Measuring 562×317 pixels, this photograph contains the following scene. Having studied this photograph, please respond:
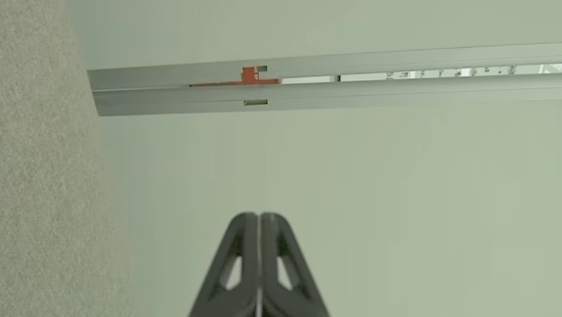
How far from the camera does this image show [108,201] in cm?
39.7

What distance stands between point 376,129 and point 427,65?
11.6 cm

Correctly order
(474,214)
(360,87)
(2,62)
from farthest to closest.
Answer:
(474,214)
(360,87)
(2,62)

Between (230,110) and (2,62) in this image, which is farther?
(230,110)

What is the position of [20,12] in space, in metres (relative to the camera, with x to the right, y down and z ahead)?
(-0.151, -0.086, 0.274)

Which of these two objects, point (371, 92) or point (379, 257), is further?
point (379, 257)

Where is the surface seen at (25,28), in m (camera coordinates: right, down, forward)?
(-0.151, -0.078, 0.279)

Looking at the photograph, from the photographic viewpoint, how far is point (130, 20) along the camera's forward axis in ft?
2.160

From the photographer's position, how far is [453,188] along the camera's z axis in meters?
0.801

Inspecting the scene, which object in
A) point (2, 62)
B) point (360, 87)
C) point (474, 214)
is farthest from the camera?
point (474, 214)

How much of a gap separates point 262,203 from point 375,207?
191 mm

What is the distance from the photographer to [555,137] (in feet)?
2.519

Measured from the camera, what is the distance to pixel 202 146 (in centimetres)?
75.0

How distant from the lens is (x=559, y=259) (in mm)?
877

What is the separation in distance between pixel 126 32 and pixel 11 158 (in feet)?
1.505

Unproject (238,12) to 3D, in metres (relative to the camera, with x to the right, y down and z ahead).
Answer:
(-0.055, -0.199, 0.660)

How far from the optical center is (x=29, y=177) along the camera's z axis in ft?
0.878

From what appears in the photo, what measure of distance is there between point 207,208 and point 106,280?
1.395 ft

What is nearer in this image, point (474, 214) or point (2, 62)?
point (2, 62)

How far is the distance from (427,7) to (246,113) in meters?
0.285

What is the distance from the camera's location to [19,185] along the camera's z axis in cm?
25.4

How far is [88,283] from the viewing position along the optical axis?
337mm

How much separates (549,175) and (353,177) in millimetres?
316
